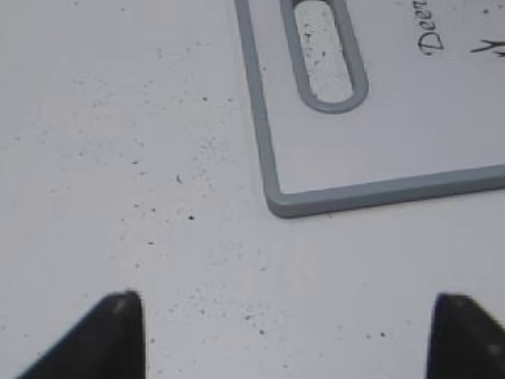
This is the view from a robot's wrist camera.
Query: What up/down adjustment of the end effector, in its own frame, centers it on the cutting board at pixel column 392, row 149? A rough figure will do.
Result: Down by 7 centimeters
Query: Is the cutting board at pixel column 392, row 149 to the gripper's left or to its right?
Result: Right
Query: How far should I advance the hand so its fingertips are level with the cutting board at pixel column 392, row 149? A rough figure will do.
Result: Around 28 centimeters
